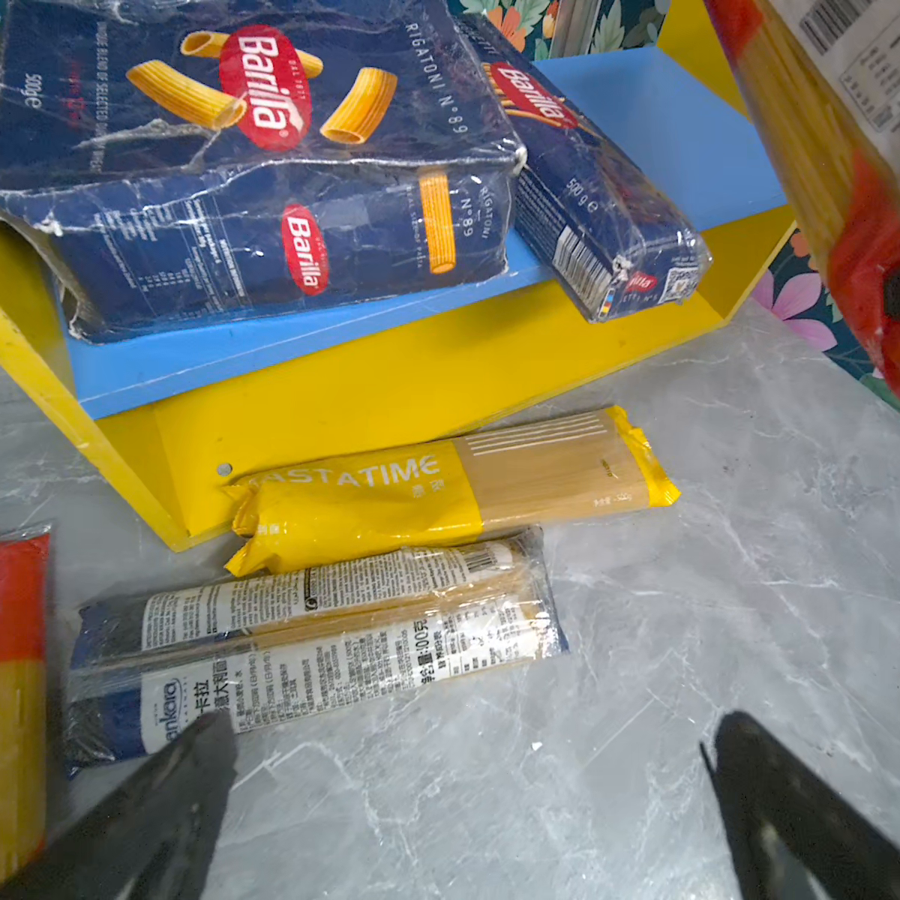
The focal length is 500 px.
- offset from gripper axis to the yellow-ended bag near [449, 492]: 15 millimetres to the left, 80 millimetres down
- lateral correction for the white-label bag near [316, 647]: left
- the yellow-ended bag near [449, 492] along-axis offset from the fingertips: 222 millimetres
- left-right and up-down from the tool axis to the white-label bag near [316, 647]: 85 millimetres to the left, 123 millimetres down
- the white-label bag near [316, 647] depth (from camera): 274 millimetres
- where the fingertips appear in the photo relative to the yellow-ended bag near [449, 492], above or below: below
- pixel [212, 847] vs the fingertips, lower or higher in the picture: lower
